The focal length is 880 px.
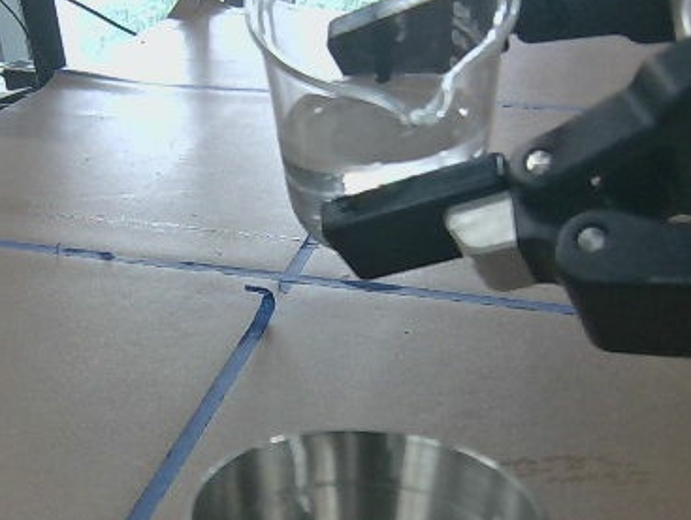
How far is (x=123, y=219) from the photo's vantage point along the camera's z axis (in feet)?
2.204

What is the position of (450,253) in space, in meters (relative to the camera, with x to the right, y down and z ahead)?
(0.021, -0.001, 0.175)

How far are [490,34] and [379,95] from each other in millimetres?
24

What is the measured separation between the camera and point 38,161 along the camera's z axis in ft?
2.575

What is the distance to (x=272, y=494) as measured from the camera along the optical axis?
0.638ft

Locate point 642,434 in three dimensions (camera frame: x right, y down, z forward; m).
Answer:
(0.147, 0.087, 0.439)

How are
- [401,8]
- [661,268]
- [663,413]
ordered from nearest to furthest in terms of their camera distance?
[661,268] < [401,8] < [663,413]

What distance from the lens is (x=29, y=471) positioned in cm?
40.8

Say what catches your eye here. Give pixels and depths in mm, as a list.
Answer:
- cup (379, 70): 178 mm

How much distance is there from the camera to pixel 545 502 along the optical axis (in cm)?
39.5

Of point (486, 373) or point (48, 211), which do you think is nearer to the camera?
point (486, 373)

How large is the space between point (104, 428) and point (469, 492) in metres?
0.288

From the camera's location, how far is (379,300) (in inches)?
21.97

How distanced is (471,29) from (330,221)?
45 mm

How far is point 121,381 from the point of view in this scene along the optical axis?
1.566 feet

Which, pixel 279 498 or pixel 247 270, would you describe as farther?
pixel 247 270

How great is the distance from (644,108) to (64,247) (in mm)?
539

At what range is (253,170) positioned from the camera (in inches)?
29.82
